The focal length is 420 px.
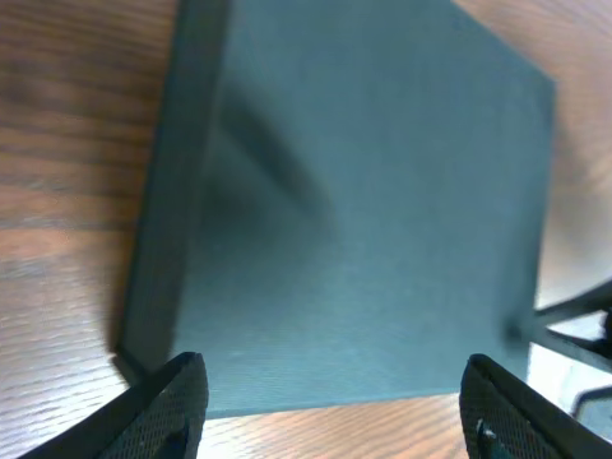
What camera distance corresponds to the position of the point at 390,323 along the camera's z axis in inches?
6.68

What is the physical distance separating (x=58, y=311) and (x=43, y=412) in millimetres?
40

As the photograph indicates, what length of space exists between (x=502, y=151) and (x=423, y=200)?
0.067 m

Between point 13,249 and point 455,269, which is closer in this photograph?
point 13,249

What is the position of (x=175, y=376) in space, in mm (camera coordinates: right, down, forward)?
(-26, 29, 83)

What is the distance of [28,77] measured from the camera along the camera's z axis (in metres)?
0.169

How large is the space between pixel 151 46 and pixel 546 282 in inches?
15.79

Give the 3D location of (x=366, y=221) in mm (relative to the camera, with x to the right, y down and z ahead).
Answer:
(24, -3, 162)

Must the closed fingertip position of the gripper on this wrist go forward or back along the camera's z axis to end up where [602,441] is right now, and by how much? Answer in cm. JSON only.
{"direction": "back", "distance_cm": 3.9}

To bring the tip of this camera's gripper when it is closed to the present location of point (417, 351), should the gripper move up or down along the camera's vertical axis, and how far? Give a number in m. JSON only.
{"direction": "down", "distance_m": 0.019}

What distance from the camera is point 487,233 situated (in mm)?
206

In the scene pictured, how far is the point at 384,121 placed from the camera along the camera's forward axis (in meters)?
0.168

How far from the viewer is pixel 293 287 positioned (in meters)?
0.146

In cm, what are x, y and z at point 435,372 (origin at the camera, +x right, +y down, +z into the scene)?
(5.9, 6.5, 18.4)

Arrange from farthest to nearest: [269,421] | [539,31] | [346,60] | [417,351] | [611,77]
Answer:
[611,77] > [539,31] > [269,421] > [417,351] > [346,60]

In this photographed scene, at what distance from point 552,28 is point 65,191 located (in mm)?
468

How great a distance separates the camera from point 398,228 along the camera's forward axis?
17.2 centimetres

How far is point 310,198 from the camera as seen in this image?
0.150m

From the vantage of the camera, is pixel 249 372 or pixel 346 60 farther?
pixel 346 60

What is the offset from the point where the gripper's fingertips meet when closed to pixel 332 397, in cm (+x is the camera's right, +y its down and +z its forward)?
(0.5, 2.8, 5.8)

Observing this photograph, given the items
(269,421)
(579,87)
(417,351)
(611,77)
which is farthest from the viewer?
(611,77)

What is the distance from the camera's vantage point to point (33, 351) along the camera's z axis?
17.0 centimetres

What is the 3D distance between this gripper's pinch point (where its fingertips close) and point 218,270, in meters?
0.054

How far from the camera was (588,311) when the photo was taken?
0.741 feet

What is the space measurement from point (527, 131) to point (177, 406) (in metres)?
0.225

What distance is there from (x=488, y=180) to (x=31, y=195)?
0.205m

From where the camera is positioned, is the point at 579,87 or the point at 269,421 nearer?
the point at 269,421
